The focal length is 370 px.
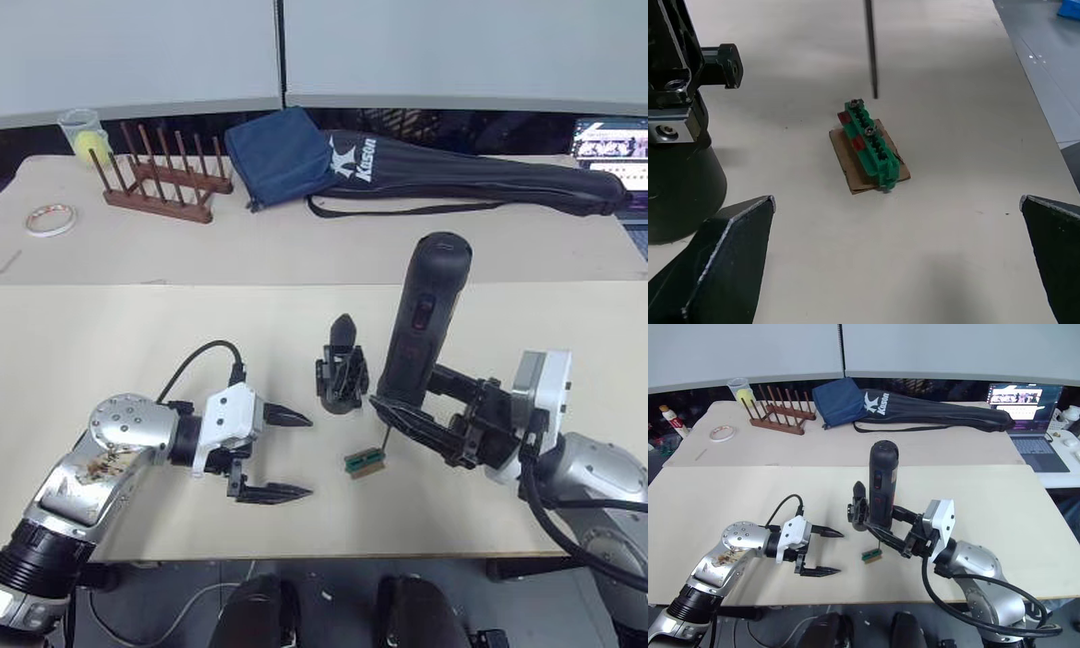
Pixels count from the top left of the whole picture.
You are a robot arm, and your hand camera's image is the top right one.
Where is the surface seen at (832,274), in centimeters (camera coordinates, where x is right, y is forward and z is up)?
(-1.2, 13.3, -4.2)

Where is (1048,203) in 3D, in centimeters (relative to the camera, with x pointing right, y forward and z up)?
(4.6, 8.9, -1.0)

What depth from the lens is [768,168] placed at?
0.169 m

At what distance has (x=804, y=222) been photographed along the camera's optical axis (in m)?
0.149

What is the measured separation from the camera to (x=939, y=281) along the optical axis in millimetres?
130

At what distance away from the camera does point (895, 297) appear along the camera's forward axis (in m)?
0.127

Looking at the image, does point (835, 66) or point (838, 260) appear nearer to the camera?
point (838, 260)

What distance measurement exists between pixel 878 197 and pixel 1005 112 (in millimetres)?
86

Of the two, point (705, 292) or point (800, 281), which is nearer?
point (705, 292)

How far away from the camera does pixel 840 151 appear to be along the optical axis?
0.172 metres

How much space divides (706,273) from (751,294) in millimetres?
22

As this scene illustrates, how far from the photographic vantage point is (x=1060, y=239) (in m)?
0.080

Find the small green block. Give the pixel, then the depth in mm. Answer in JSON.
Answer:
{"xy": [870, 146], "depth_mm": 158}

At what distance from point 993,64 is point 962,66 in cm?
1.8

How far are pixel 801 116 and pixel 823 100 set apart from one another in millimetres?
16

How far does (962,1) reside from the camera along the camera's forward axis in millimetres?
269

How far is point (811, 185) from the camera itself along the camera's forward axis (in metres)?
0.162
